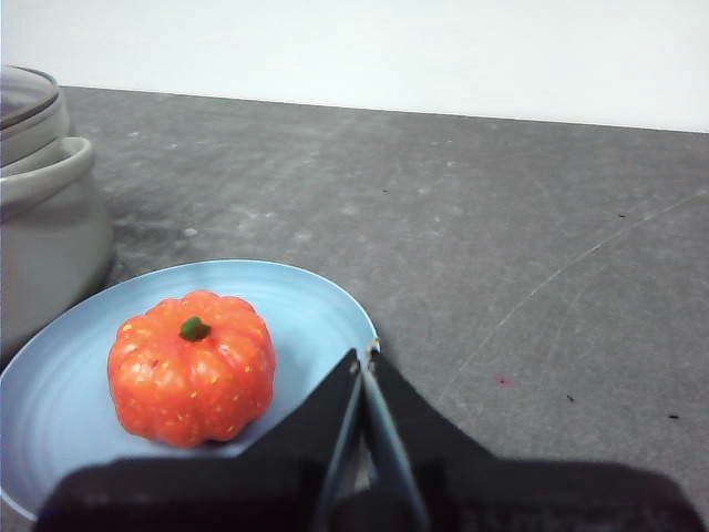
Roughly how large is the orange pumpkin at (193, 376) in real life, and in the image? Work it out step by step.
Real span ~ 7.4 cm
Endpoints: (174, 299), (209, 439)
Span in the image = sqrt((209 - 174)**2 + (439 - 299)**2) = 144 px
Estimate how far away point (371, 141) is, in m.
0.644
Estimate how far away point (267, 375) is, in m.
0.249
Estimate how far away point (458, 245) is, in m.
0.423
